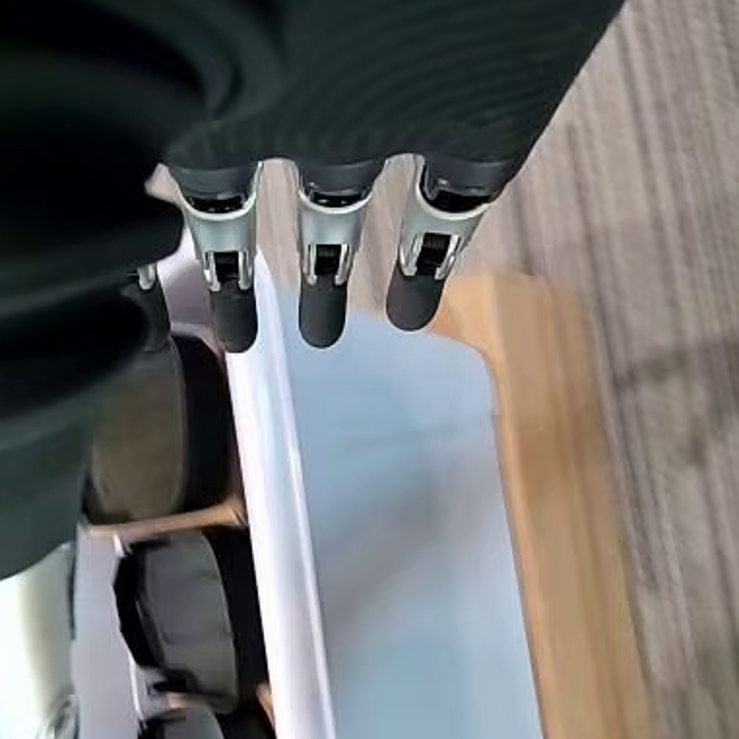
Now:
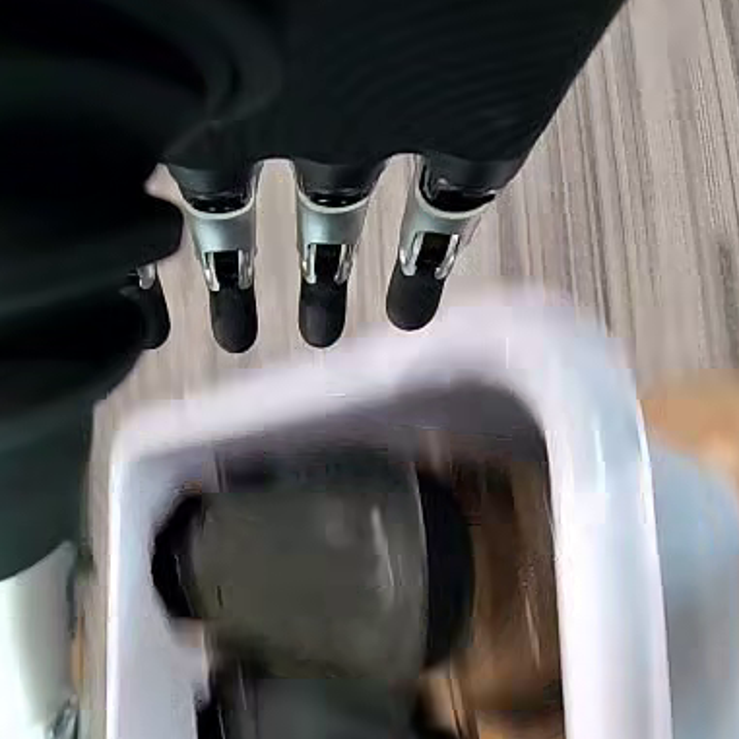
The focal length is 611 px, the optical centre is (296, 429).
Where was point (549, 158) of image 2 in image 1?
hidden
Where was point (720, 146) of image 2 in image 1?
hidden
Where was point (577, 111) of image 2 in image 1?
hidden
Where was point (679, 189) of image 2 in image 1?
hidden
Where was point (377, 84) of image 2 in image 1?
on the gripper
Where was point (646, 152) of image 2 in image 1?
hidden
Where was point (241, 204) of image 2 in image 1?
on the gripper
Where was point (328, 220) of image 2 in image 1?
on the gripper
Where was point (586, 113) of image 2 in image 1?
hidden
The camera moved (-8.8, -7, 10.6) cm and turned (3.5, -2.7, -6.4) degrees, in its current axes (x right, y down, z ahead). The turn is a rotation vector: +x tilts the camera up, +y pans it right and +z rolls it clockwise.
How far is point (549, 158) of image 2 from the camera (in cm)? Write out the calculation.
In image 1: hidden, so can't triangulate
Depth by eye ≈ 54.2 cm
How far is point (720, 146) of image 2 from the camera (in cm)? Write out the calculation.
In image 1: hidden, so can't triangulate
Depth by eye ≈ 43.9 cm
